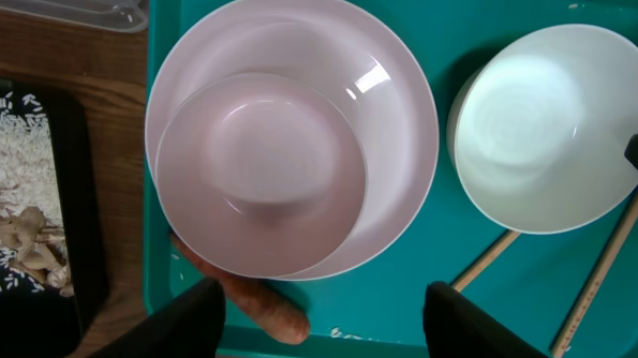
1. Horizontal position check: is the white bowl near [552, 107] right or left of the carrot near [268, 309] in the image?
right
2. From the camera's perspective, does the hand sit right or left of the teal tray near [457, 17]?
left
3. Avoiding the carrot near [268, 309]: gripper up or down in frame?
up
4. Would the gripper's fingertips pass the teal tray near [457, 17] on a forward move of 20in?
yes
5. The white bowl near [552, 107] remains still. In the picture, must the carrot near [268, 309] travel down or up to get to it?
up
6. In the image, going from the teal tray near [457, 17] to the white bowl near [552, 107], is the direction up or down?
down
